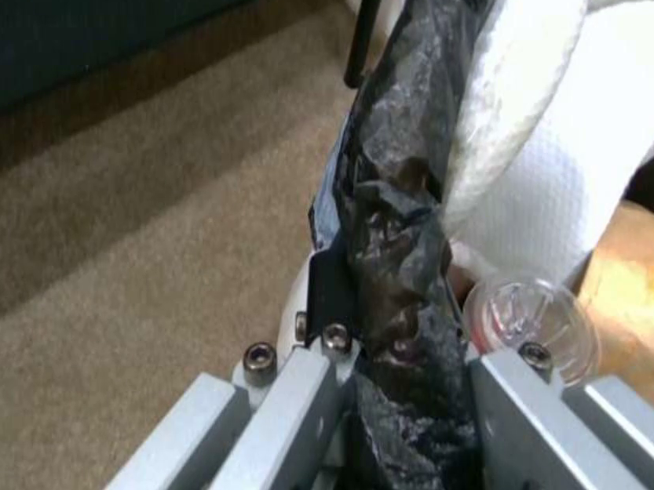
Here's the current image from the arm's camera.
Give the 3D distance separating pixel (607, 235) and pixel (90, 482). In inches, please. around 16.0 inches
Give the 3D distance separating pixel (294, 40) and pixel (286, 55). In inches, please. around 1.1 inches
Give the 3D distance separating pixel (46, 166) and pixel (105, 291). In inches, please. around 5.4 inches
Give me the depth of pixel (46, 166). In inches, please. around 17.0 inches
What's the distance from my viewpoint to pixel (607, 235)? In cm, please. around 17.8 centimeters
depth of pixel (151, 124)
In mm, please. around 477 millimeters
